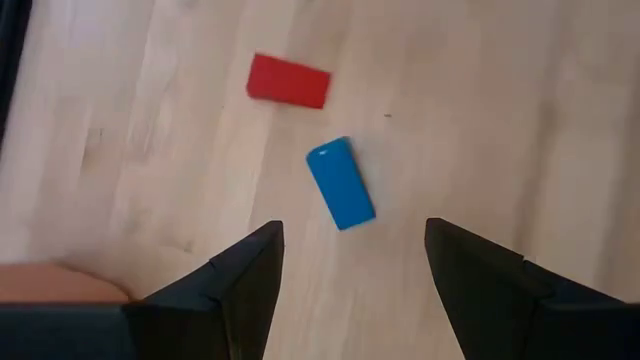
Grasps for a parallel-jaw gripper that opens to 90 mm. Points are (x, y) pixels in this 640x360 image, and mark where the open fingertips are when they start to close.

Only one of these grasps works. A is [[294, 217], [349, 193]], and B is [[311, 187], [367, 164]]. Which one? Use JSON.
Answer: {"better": "B", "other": "finger_hits_object"}

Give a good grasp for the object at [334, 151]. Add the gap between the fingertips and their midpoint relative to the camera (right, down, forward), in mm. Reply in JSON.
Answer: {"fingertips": [[310, 198], [376, 173]], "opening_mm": 52, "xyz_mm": [14, 2, 238]}

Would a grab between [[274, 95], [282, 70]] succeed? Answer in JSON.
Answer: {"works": false, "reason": "too_narrow"}

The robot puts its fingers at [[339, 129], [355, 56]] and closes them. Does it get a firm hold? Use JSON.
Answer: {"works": false, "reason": "misses"}

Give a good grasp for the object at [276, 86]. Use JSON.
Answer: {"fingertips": [[282, 117], [296, 51]]}

